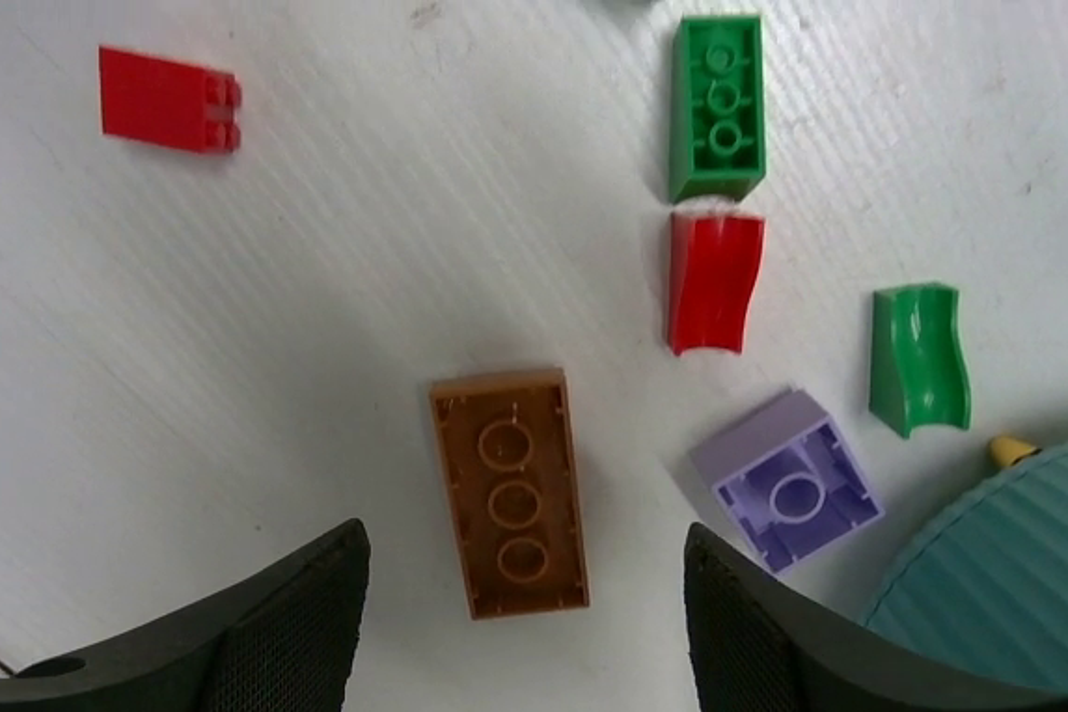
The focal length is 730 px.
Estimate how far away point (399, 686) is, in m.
0.218
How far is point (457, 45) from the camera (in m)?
0.149
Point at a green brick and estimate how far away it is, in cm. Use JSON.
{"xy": [716, 153], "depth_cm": 14.4}
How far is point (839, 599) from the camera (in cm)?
21.0
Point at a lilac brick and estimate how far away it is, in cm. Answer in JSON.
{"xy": [783, 474], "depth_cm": 17.0}
